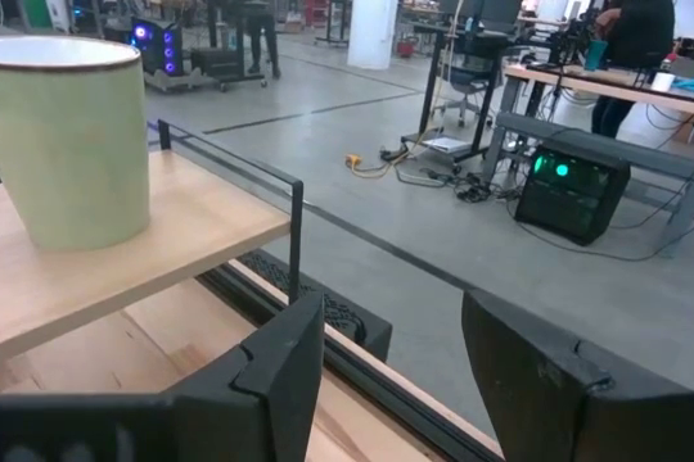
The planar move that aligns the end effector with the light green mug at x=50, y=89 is 6.6 inches to the left and 2.0 inches up.
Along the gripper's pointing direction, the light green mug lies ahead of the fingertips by 5.1 inches.
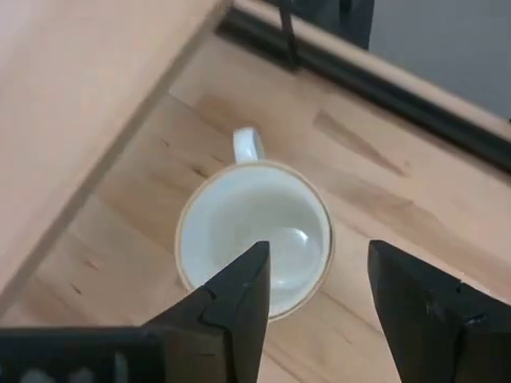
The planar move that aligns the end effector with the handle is 1.4 inches to the left and 0.1 inches up.
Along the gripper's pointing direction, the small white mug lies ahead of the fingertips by 4.5 inches.
